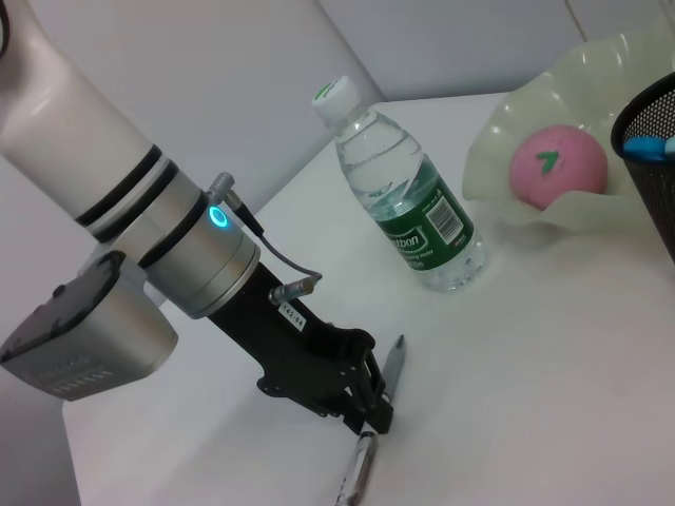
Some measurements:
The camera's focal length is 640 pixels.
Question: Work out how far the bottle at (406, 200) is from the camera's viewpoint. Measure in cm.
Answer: 44.7 cm.

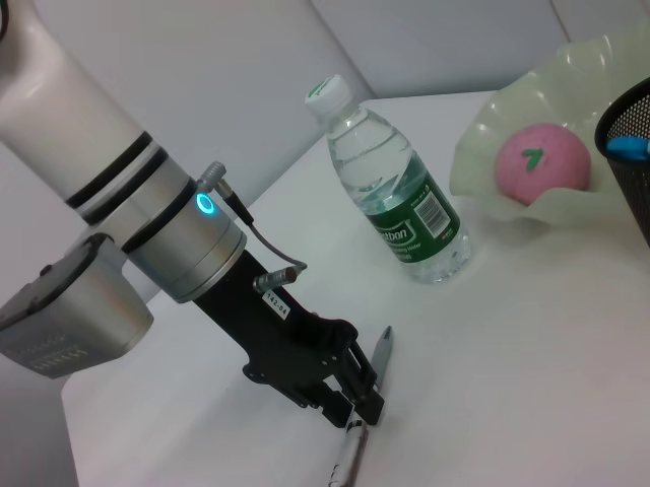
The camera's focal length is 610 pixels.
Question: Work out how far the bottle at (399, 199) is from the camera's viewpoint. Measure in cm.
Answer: 44.7 cm.

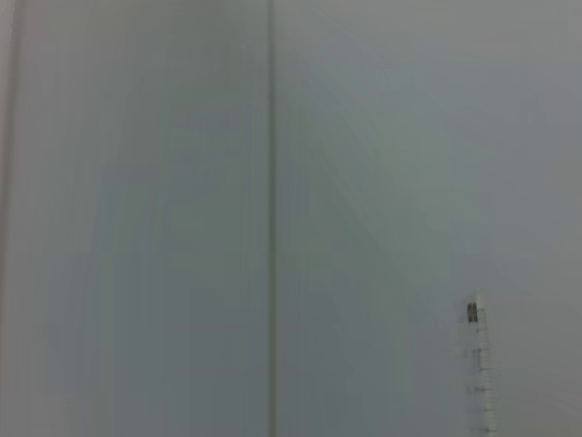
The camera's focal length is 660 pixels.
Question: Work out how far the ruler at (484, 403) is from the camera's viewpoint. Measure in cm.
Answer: 38.5 cm.

